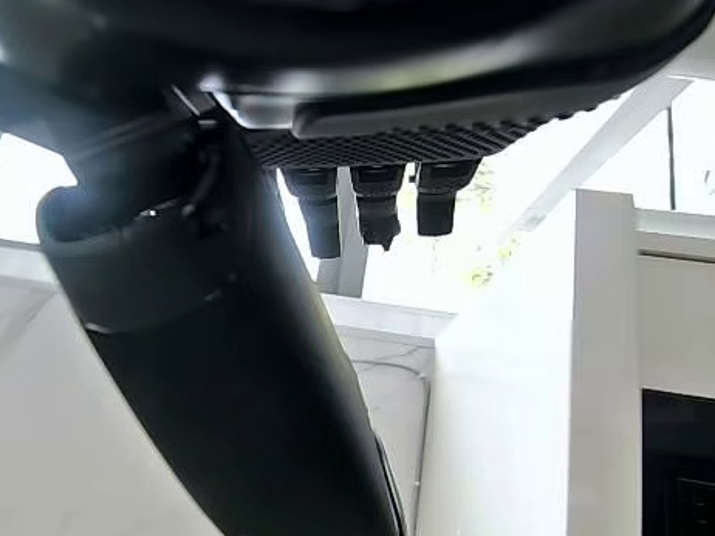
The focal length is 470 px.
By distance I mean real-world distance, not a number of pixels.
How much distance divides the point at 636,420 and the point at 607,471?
0.108ft

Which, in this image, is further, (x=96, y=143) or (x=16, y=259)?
(x=16, y=259)

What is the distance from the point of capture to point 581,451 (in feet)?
0.817

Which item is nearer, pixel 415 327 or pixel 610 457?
pixel 610 457

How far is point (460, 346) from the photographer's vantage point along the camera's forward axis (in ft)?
1.811

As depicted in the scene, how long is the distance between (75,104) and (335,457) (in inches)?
2.28

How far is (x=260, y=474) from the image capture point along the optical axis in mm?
66

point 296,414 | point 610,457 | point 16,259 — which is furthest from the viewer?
point 16,259

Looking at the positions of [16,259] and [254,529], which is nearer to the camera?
[254,529]

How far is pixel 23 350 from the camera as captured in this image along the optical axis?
2.282 feet

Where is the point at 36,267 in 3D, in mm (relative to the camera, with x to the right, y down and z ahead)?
(-543, -2, 747)

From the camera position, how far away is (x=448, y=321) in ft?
2.574

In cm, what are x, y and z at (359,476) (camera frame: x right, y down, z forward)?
(0.0, 3.3, 7.3)

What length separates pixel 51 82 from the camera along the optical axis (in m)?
0.047

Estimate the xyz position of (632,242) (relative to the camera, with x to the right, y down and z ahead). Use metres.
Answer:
(0.164, -0.015, 0.292)

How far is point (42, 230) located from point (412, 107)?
0.046 meters

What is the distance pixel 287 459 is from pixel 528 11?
0.062 meters

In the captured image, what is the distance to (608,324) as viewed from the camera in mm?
272

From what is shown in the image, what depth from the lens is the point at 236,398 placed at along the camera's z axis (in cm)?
6.0

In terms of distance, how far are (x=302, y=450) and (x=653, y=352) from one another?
29.4 centimetres

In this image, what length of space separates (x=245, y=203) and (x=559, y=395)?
0.856 feet

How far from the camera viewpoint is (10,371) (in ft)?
2.242

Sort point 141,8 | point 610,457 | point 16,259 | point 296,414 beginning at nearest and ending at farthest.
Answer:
1. point 141,8
2. point 296,414
3. point 610,457
4. point 16,259
